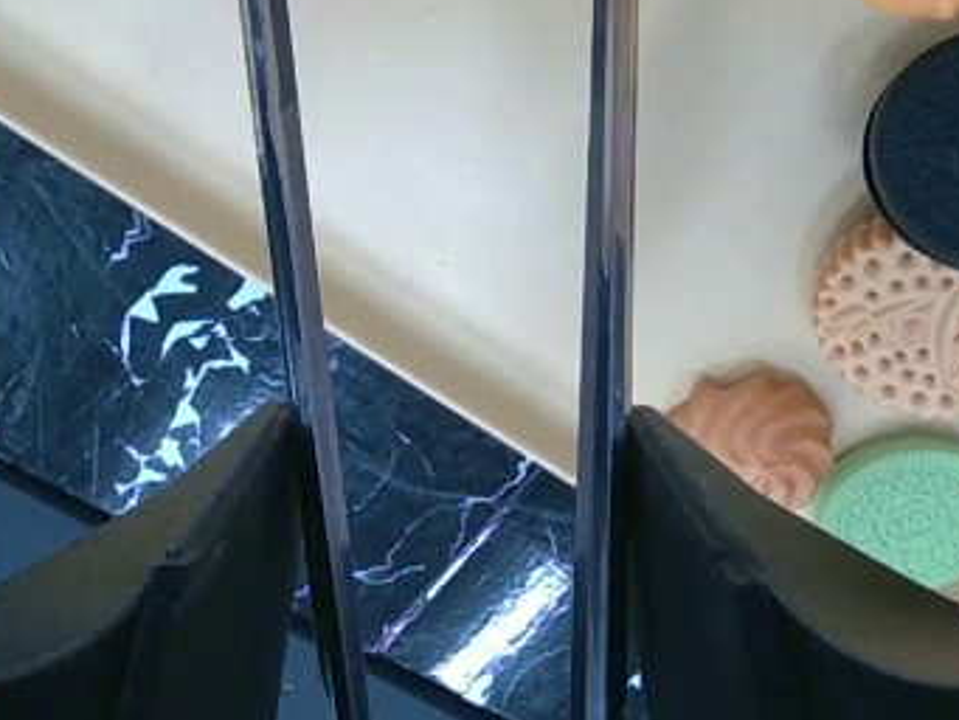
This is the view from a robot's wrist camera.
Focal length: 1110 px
To get the orange cookie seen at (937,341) more centred, should the arm rotate the camera a bit right? yes
Imagine arms parked at each side of the frame. Which arm, right or left, would need to stretch more to reach the orange cookie? left
